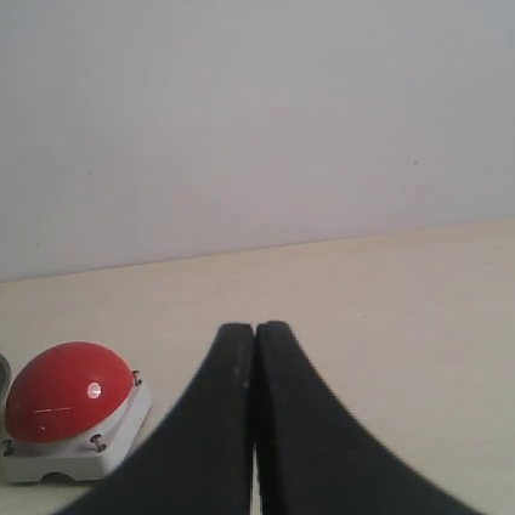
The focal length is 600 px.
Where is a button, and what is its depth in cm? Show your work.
Location: (66, 391)
Edges: (4, 412), (148, 412)
Size in the image = 148 - 4 = 144 px
Real size ≈ 10.1 cm
Depth = focal length · real size / size in the image = 600 · 10.1 / 144 = 42.1 cm
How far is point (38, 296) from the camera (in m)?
0.698
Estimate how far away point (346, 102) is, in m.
0.635
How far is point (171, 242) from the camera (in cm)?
71.9
